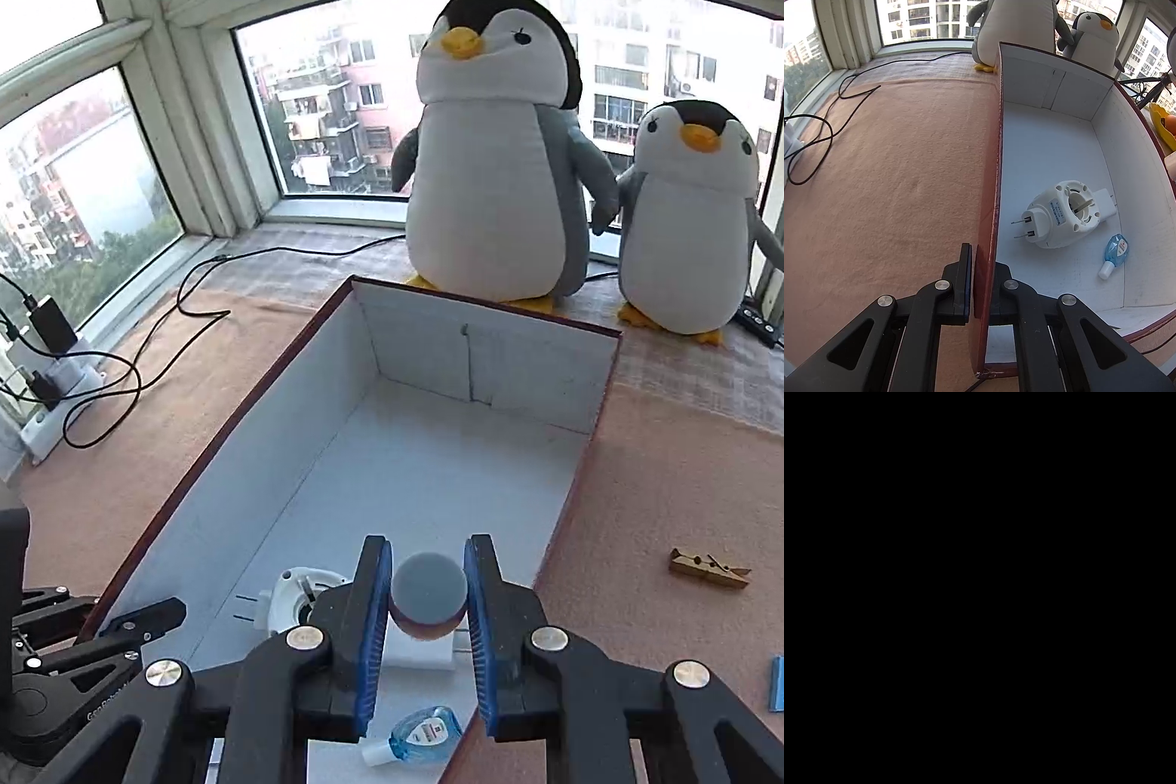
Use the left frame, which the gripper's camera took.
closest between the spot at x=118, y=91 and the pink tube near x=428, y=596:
The pink tube near x=428, y=596
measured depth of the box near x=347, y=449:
0.349 meters
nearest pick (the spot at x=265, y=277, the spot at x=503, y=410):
The spot at x=503, y=410
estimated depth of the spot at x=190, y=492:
0.233 meters
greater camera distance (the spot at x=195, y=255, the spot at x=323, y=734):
The spot at x=195, y=255
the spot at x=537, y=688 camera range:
0.063 meters
